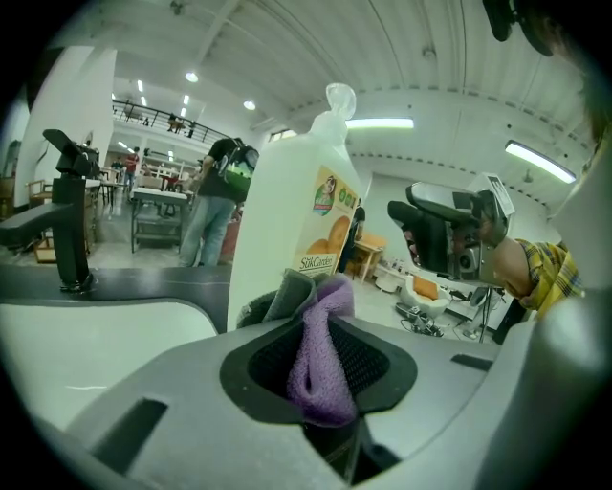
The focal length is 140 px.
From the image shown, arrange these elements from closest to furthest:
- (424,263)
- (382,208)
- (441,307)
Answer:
(424,263) → (441,307) → (382,208)

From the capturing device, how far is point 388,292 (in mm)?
2858

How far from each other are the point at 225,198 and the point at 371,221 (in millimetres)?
3590

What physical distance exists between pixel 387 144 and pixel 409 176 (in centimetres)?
99.5

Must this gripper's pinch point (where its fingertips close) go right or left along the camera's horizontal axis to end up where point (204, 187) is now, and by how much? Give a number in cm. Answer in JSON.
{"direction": "left", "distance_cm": 92.9}

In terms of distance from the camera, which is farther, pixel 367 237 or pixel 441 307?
pixel 367 237

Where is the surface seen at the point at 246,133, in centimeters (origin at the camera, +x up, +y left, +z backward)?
(570.9, 335.4, -592.1)

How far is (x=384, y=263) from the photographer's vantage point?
11.239 ft

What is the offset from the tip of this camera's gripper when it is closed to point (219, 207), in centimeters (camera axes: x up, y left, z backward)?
(39.5, 83.5, -103.3)

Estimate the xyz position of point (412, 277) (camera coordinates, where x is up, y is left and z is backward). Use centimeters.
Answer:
(-66.0, -208.7, -262.3)

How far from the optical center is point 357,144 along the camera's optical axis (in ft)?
10.18

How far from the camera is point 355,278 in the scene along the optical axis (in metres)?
3.26

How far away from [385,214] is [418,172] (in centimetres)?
135.7

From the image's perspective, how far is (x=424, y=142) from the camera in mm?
2017

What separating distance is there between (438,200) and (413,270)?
3605 mm

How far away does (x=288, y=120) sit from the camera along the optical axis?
244.5 cm

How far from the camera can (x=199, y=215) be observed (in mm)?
1048

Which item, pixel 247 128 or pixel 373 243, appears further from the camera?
pixel 247 128

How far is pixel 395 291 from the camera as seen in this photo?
2863 millimetres

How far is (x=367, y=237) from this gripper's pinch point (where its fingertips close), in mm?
3664

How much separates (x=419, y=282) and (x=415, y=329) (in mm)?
1069

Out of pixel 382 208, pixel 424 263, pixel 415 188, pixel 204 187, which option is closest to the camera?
pixel 415 188

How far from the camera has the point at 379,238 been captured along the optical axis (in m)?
3.40

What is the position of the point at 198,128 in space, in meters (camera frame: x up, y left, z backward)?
(5.420, 5.270, -4.569)

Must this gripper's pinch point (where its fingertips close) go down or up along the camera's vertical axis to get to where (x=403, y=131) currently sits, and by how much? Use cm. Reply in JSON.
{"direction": "up", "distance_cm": 219.0}

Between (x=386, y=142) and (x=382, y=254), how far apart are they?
2.67 metres

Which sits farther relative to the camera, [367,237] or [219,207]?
[367,237]
